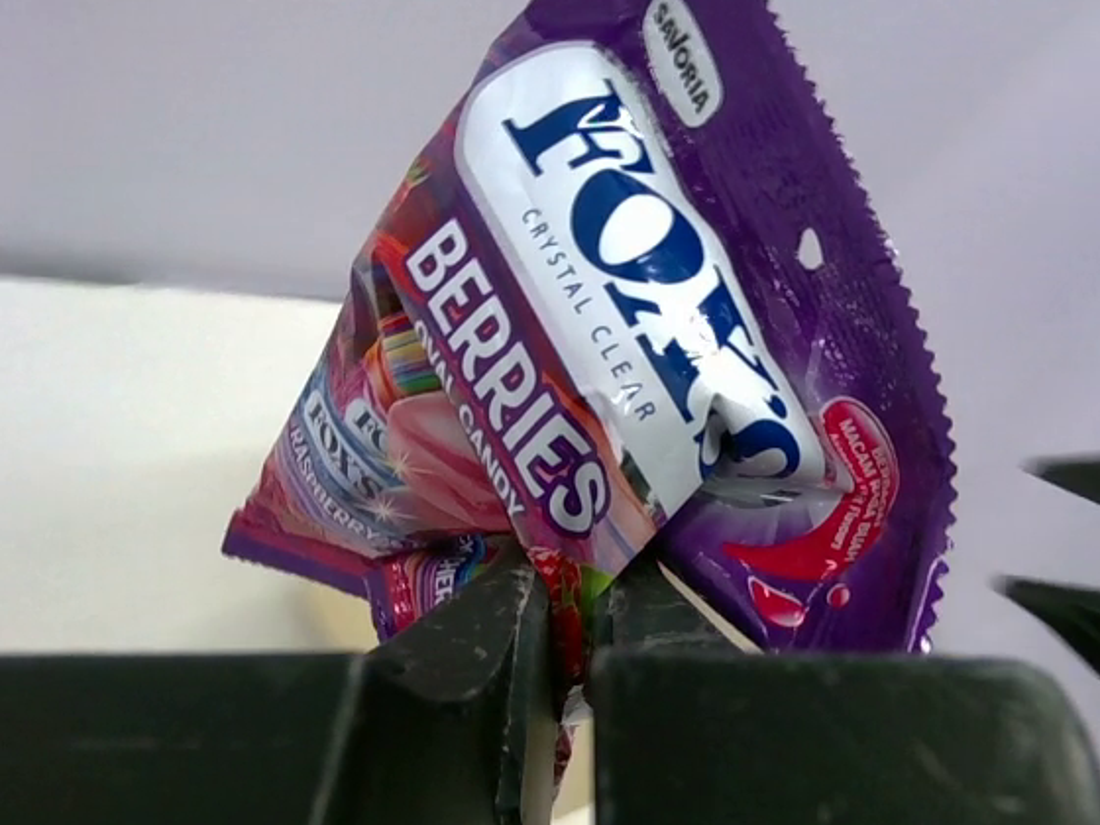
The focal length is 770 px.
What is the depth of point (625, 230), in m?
0.113
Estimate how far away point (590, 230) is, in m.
0.113
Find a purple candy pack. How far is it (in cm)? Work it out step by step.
Location: (631, 256)
Edge pixels: (424, 453), (882, 236)
Size in the image = √((882 - 424)² + (453 - 236)²) = 507 px
Physical size ≈ 7.8 cm
Distance = focal length × physical size / size in the image = 770 × 7.8 / 507 = 11.8 cm
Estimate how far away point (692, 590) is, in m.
0.109
